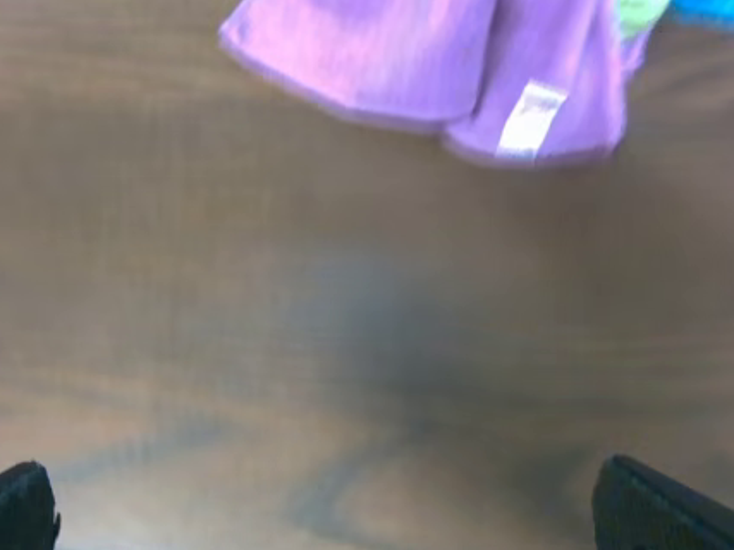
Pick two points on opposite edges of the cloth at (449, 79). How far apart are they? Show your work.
Actual size ~ 18.3 cm
Edge pixels: (272, 79), (626, 79)
Size in pixels = 626 - 272 = 354 px
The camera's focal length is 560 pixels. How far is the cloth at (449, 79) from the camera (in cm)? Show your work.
Depth = focal length * actual size / size in pixels = 560 * 18.3 / 354 = 28.9 cm
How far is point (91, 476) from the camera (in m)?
0.244
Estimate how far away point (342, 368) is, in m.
0.255
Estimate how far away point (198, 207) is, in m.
0.289
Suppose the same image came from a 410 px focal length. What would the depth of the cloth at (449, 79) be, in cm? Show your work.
Depth = focal length * actual size / size in pixels = 410 * 18.3 / 354 = 21.2 cm
